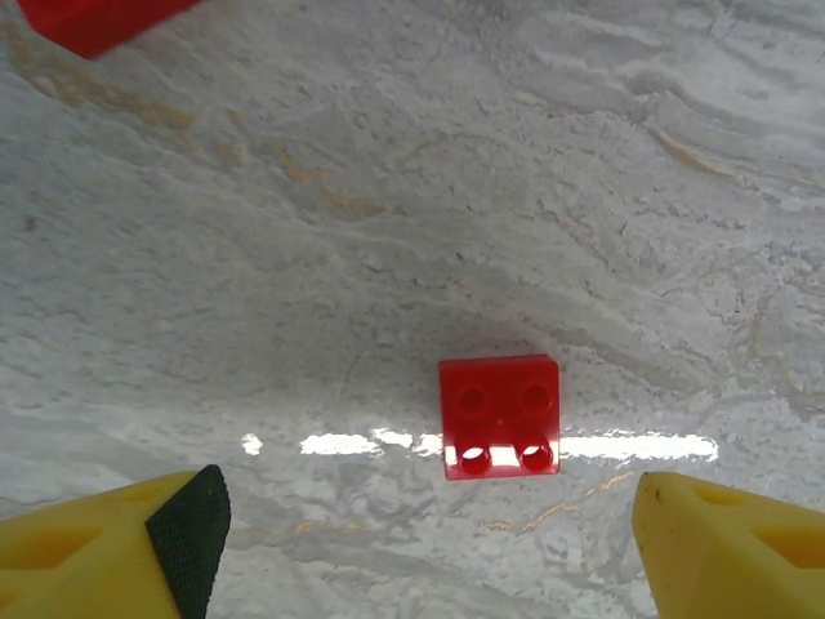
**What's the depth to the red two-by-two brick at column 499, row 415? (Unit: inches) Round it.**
about 5 inches

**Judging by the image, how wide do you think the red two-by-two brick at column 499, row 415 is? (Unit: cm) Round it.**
about 3 centimeters

